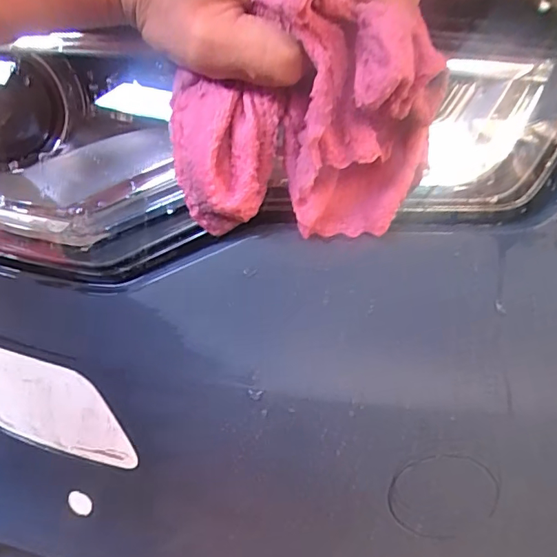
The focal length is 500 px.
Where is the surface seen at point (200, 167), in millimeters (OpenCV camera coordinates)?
(-37, -52, 233)

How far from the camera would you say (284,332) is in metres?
0.26

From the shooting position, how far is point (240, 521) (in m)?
0.28

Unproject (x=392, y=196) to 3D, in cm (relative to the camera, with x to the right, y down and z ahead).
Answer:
(5.3, -3.8, 23.9)

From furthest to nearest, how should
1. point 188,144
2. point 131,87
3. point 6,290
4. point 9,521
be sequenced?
point 131,87 > point 9,521 > point 6,290 > point 188,144

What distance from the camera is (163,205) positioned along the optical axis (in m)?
0.28

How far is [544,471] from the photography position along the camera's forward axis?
0.28 metres

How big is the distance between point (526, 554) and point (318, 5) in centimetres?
30.0

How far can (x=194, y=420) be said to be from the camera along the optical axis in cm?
27.1

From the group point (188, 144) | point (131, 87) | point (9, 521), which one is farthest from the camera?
point (131, 87)

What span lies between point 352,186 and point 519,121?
0.311 feet

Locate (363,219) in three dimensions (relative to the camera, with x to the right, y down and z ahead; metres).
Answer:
(0.041, -0.029, 0.246)

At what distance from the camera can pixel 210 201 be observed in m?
0.23

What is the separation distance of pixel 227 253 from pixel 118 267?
0.07 m

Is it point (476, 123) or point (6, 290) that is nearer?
point (476, 123)

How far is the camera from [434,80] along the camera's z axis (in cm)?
20.4

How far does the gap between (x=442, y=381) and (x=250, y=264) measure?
0.376ft

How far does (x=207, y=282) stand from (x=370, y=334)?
0.09 metres

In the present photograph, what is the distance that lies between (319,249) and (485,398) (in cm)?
11.5

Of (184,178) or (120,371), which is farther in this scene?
(120,371)

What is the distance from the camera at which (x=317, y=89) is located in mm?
206

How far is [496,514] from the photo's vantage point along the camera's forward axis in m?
0.28
